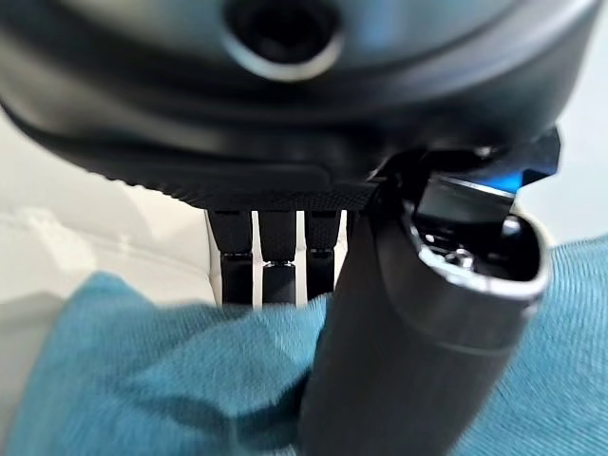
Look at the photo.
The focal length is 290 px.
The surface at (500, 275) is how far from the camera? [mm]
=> 64
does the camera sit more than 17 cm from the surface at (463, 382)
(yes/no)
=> No.
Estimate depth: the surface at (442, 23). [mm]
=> 45
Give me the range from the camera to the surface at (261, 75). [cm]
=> 4.9
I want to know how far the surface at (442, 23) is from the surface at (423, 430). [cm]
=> 9.3
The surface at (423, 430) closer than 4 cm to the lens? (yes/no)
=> No.
